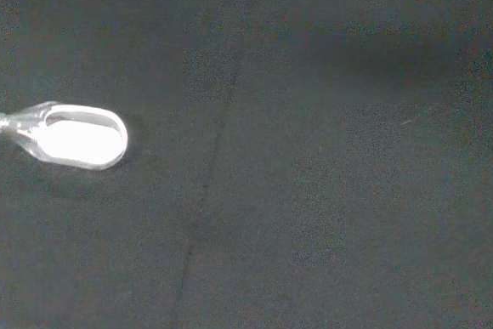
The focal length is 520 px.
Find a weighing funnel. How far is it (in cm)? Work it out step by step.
Pixel: (71, 135)
Edges: (41, 161), (51, 101)
Size in pixels = sqrt((51 - 41)^2 + (161 - 101)^2) = 61 px
Physical size: about 3.7 cm
Distance from the camera = focal length * physical size / size in pixels = 520 * 3.7 / 61 = 31.5 cm
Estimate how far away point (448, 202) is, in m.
0.32
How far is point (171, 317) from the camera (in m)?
0.28
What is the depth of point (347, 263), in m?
0.30
